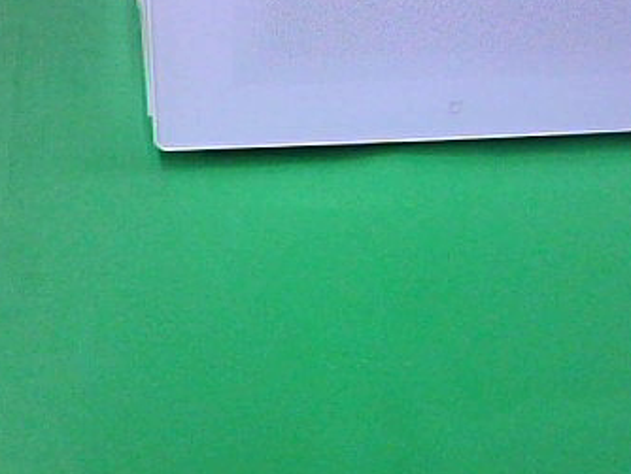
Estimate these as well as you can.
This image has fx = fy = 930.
Is it the case that pixel (131,361) is closer to the camera than pixel (512,138)? (yes/no) Answer: yes
Pixel (116,380) and pixel (104,127): which one is nearer to the camera? Answer: pixel (116,380)
dist pixel (116,380) to pixel (104,127)? Answer: approximately 0.178 metres
What's the front-to-back distance from pixel (433,63) to pixel (44,25), relative to the camera? Answer: approximately 0.112 metres
